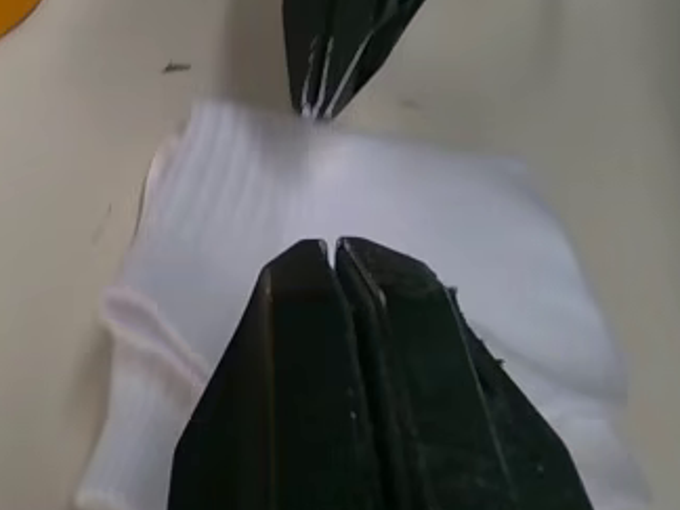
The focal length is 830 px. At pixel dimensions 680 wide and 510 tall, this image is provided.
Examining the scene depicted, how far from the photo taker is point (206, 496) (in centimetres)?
6.4

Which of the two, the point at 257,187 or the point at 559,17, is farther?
the point at 559,17

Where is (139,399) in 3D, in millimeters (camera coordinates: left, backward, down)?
(34, -141, 24)

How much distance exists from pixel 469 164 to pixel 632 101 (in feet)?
0.24

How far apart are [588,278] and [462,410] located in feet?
0.45

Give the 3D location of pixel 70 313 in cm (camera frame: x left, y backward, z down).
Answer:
(5.6, -17.1, 1.2)

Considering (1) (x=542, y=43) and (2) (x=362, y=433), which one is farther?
(1) (x=542, y=43)

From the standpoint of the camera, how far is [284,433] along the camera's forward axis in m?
0.06

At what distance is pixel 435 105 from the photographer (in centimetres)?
21.3

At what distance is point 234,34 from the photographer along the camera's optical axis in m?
0.22

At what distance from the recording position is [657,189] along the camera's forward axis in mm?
212

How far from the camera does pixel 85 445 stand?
0.523 feet

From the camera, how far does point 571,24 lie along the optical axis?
0.779ft

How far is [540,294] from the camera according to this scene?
16.3 centimetres

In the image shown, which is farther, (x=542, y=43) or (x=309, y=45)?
(x=542, y=43)

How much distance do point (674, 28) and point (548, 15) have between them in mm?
37

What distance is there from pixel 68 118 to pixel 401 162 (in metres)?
0.08
